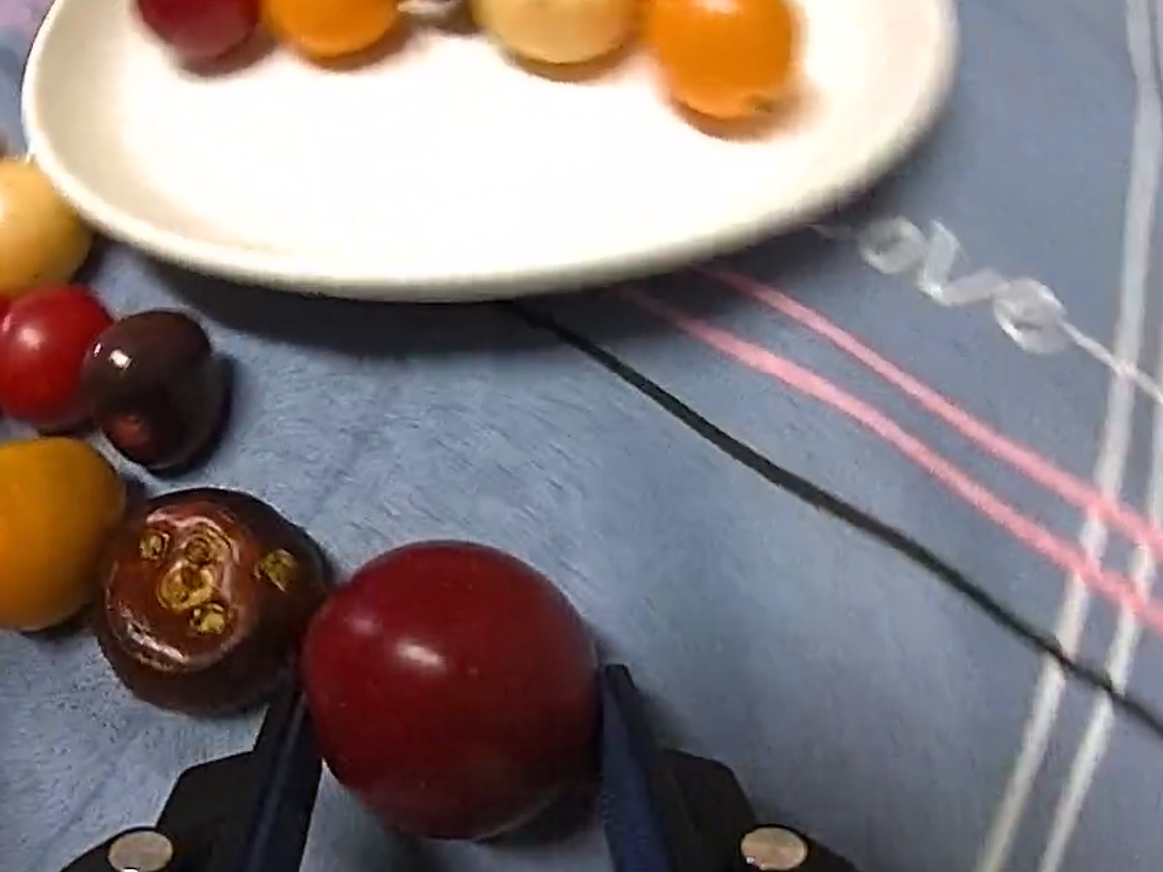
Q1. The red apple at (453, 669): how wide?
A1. roughly 3.8 centimetres

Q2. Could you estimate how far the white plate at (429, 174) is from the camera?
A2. roughly 18.9 centimetres

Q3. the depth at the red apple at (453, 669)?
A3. roughly 9.7 centimetres

